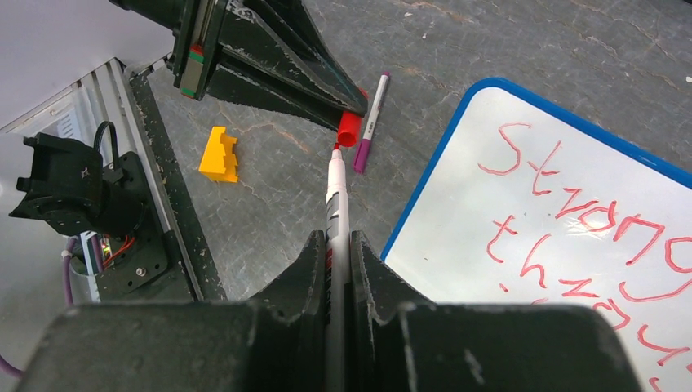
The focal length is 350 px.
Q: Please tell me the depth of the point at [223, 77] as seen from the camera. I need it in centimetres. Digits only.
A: 17.7
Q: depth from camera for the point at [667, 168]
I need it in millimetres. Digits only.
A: 183
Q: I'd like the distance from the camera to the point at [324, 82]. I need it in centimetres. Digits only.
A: 17.9
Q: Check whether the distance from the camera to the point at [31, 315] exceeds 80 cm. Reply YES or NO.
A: NO
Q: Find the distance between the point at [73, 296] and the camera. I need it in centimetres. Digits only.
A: 45.2
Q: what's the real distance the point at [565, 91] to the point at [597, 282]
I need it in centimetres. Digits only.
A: 25.9
